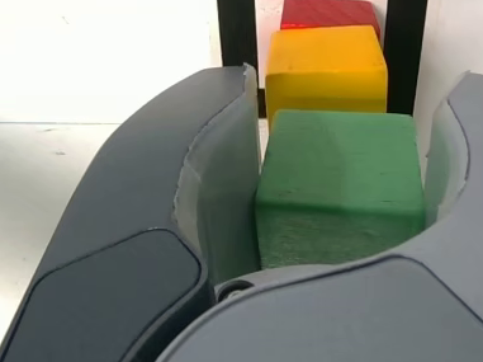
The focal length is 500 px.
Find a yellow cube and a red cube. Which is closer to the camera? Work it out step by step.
Yellow cube: at (327, 67), depth: about 16.6 cm
Red cube: at (304, 10), depth: about 21.2 cm
Compare the depths: 16.6 < 21.2
Answer: yellow cube
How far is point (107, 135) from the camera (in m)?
0.280
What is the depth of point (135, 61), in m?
0.254
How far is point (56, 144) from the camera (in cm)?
28.6
